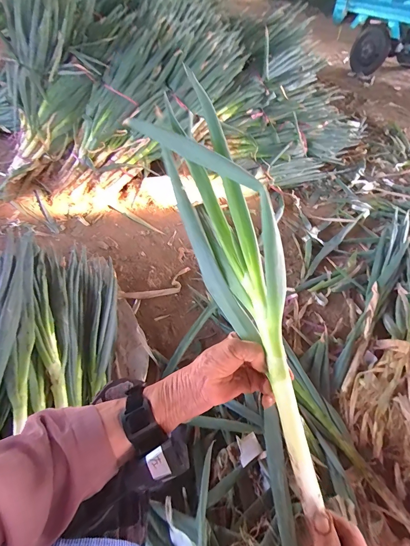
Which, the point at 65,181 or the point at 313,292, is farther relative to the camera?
the point at 65,181

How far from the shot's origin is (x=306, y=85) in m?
1.551

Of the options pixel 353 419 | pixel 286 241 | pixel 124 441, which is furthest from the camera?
pixel 286 241

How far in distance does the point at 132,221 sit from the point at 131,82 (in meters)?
0.613

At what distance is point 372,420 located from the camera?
0.708 meters

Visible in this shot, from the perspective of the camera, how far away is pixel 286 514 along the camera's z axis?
1.816 ft

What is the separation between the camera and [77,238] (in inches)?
49.96

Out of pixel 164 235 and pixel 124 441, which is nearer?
pixel 124 441

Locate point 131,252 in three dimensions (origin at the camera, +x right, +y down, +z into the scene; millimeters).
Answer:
(-315, -88, 1211)

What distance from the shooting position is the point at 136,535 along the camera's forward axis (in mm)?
351

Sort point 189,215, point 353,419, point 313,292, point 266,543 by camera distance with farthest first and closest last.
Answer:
point 313,292
point 353,419
point 266,543
point 189,215

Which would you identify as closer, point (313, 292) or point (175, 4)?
point (313, 292)

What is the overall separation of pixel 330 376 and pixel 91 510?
728 millimetres

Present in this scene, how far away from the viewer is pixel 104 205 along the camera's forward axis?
1.449m

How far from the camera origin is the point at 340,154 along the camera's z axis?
173.9 cm

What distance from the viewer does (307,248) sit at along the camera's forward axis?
1.220 meters

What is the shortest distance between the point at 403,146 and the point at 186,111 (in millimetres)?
1421

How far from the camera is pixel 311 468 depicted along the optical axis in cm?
30.0

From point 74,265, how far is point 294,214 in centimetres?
102.8

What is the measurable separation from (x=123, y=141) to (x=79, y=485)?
4.450 ft

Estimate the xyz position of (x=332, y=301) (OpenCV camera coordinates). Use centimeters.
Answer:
(46.3, 10.3, 103.1)

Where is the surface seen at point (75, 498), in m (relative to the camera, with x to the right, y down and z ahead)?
(-0.140, 0.243, 0.305)

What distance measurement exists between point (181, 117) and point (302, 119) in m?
0.681
